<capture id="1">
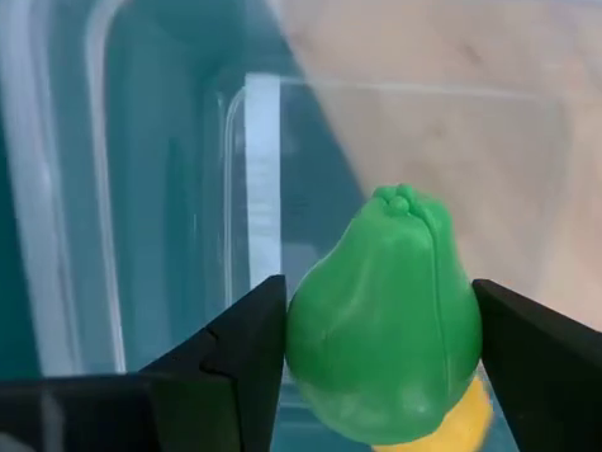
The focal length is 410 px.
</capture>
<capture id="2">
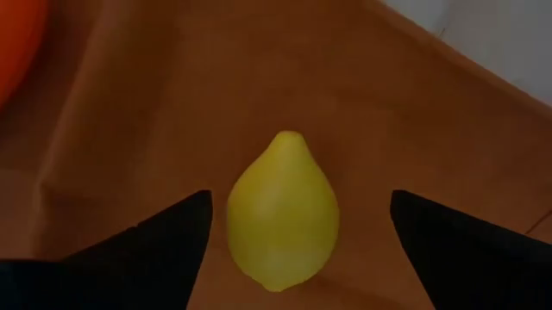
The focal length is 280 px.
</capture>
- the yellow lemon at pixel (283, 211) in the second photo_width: 1.8 inches
